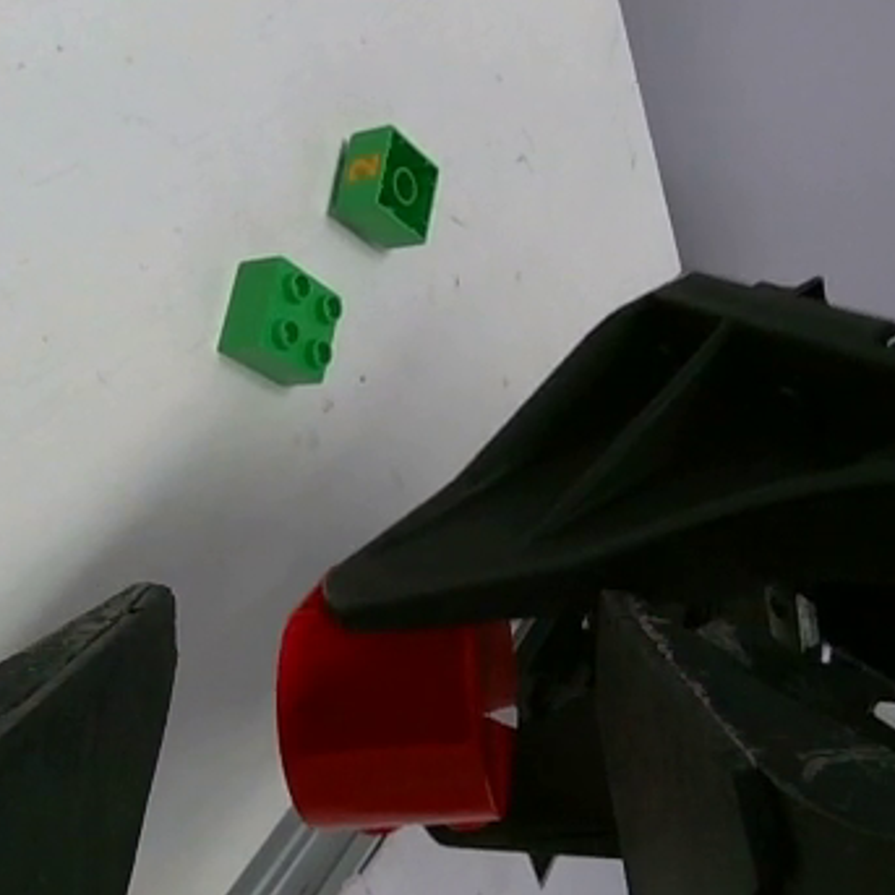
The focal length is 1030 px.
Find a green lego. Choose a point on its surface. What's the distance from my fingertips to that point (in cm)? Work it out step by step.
Where the fingertips would meet: pixel (381, 608), depth ≈ 14.9 cm
Green lego: pixel (382, 181), depth ≈ 36.8 cm
Ahead = object depth - fingertip depth = 36.8 - 14.9 = 21.9 cm
Right of the fingertips ≈ -0.8 cm
Down from the fingertips ≈ -12.9 cm
Distance = √(ahead² + right² + down²) = √(21.9² + (-0.8)² + (-12.9)²) = 25.4 cm
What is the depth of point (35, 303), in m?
0.276
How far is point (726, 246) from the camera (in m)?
0.677
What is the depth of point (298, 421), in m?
0.362
